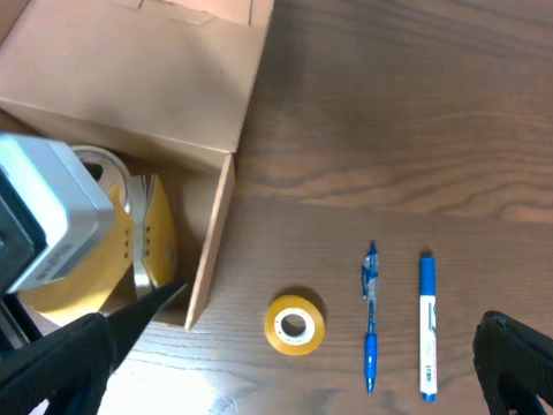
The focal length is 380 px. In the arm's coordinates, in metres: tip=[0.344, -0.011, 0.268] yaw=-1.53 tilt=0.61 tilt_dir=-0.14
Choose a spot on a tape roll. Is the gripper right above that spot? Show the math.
Tape roll: pixel (297, 345)
Where the gripper would land: (256, 289)
Gap right in the image ≈ 0.039 m
Gap up in the image ≈ -0.051 m
Image right, in the arm's axes = (cos(yaw), sin(yaw)) = (cos(-1.53), sin(-1.53)) = (0.041, -0.999)
Image up, in the arm's axes = (-sin(yaw), cos(yaw)) = (0.999, 0.041)
Move = gap right * image right + gap up * image up = 0.039 * (0.041, -0.999) + (-0.051) * (0.999, 0.041) = (-0.049, -0.041) m
New position = tip + move = (0.344, -0.011) + (-0.049, -0.041) = (0.295, -0.052) m
Length of the move = sqrt((-0.049)^2 + (-0.041)^2) = 0.064 m
Lined up (within 0.02 m)? 0.064 >= 0.02, so no
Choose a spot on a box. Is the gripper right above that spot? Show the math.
Box: pixel (121, 78)
Where the gripper would land: (256, 289)
Gap right in the image ≈ -0.111 m
Gap up in the image ≈ 0.165 m
Image right, in the arm's axes = (cos(yaw), sin(yaw)) = (cos(-1.53), sin(-1.53)) = (0.041, -0.999)
Image up, in the arm's axes = (-sin(yaw), cos(yaw)) = (0.999, 0.041)
Move = gap right * image right + gap up * image up = -0.111 * (0.041, -0.999) + 0.165 * (0.999, 0.041) = (0.160, 0.118) m
New position = tip + move = (0.344, -0.011) + (0.160, 0.118) = (0.504, 0.107) m
Length of the move = sqrt(0.160^2 + 0.118^2) = 0.199 m
Lined up (within 0.02 m)? 0.199 >= 0.02, so no
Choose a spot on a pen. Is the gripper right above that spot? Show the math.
Pen: pixel (369, 272)
Where the gripper would land: (256, 289)
Gap right in the image ≈ 0.113 m
Gap up in the image ≈ 0.016 m
Image right, in the arm's axes = (cos(yaw), sin(yaw)) = (cos(-1.53), sin(-1.53)) = (0.041, -0.999)
Image up, in the arm's axes = (-sin(yaw), cos(yaw)) = (0.999, 0.041)
Move = gap right * image right + gap up * image up = 0.113 * (0.041, -0.999) + 0.016 * (0.999, 0.041) = (0.021, -0.112) m
New position = tip + move = (0.344, -0.011) + (0.021, -0.112) = (0.365, -0.123) m
Length of the move = sqrt(0.021^2 + (-0.112)^2) = 0.114 m
Lined up (within 0.02 m)? 0.114 >= 0.02, so no
